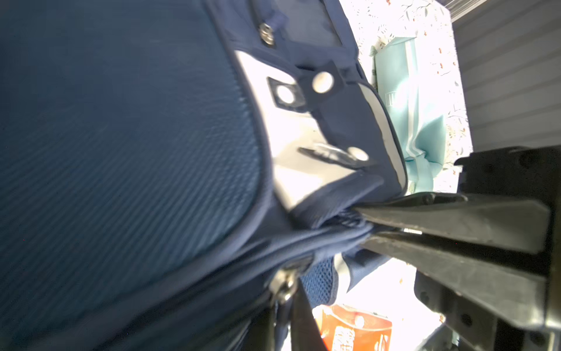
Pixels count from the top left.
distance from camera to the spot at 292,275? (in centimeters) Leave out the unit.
7.8

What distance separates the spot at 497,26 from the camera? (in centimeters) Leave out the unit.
52.0

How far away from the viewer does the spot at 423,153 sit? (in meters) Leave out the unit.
0.303

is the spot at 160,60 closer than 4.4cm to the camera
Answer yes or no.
no

